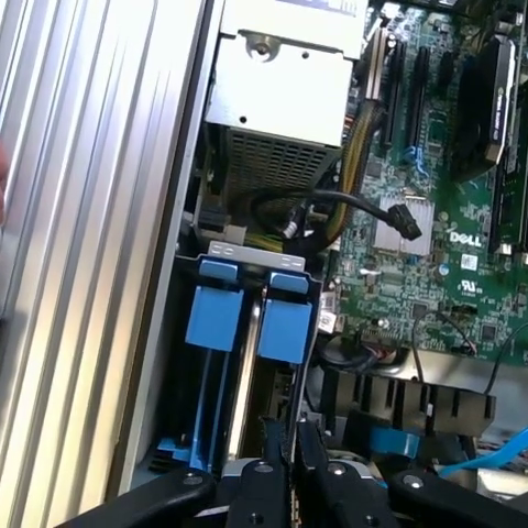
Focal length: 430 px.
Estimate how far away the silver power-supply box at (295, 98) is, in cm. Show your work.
Physical size ≈ 6.1 cm
Opposite edges: (213, 85), (345, 107)
Size in the image = √((345 - 213)² + (107 - 85)²) = 134 px
Distance from the camera = focal length × physical size / size in the image = 430 × 6.1 / 134 = 19.6 cm
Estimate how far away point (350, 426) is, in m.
0.251
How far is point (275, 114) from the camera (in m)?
0.195
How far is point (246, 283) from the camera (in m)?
0.205
